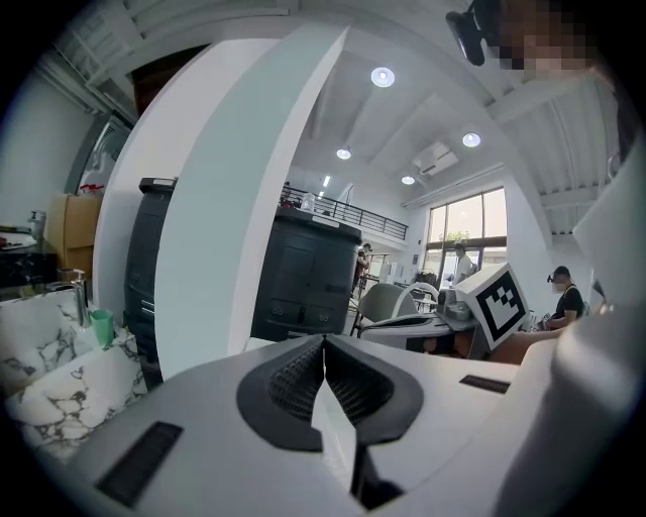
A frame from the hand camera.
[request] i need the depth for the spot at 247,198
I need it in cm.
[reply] 27.9 cm.
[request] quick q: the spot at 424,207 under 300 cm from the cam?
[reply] No.
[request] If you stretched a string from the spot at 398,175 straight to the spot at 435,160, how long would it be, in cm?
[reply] 194.9 cm.
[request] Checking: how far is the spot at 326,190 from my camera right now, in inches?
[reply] 234.3 in.
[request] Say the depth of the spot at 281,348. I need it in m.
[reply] 0.079 m.
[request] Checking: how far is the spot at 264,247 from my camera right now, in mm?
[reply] 487 mm.
